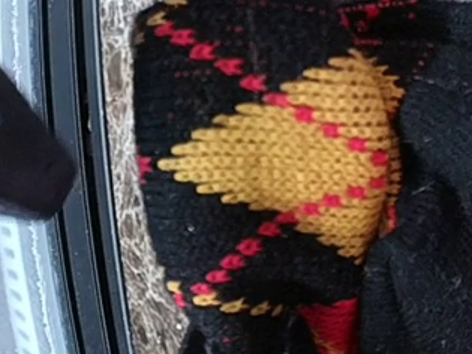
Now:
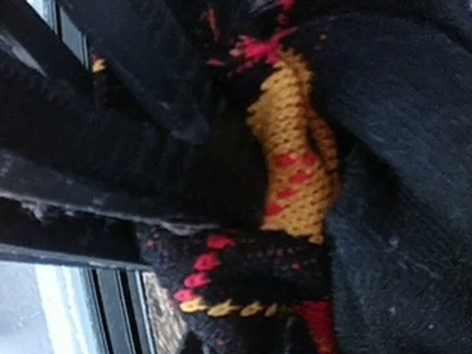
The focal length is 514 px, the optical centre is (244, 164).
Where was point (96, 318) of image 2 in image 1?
[71, 338]
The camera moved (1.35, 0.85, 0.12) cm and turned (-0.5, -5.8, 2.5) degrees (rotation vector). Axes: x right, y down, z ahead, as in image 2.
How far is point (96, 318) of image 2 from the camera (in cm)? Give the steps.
Match in image 1: (71, 338)
Lens distortion: too large to triangulate
Estimated depth ~ 20.7 cm
